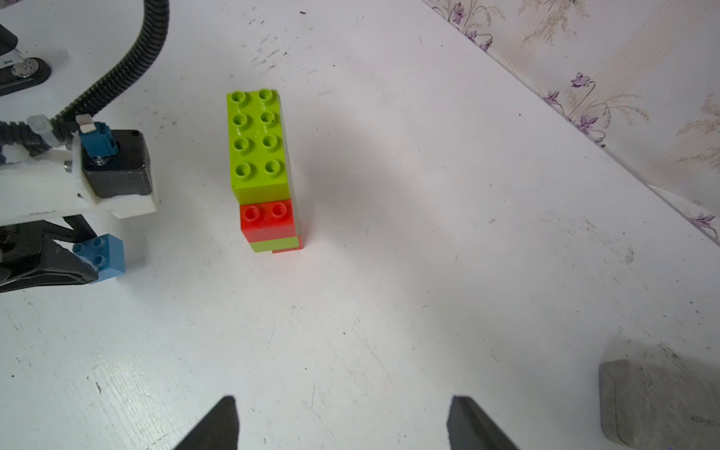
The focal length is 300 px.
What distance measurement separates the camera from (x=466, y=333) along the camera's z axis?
0.307 meters

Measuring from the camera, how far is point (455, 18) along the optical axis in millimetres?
506

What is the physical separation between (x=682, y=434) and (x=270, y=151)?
0.396 metres

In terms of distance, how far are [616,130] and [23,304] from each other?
70.4 centimetres

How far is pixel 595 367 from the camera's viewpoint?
31.1 centimetres

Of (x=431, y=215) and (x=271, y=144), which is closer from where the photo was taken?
(x=271, y=144)

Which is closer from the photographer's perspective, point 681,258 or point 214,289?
point 214,289

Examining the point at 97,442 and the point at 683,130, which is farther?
the point at 683,130

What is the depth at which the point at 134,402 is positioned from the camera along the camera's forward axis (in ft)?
0.810

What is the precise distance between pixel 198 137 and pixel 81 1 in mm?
283

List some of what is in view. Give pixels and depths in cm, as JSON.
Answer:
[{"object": "grey flat block", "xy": [678, 413], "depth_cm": 27.3}, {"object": "small blue brick", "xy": [104, 253], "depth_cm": 26.2}]

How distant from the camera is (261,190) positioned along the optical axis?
0.172 metres

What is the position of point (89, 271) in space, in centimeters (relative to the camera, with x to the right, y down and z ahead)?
(-22.6, 3.6, 23.8)

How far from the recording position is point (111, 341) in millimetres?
262

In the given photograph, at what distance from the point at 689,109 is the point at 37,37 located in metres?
0.802

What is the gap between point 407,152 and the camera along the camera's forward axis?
0.383 meters

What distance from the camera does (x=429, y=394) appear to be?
282 mm

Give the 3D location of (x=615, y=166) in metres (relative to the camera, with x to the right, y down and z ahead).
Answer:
(0.324, -0.069, 0.414)
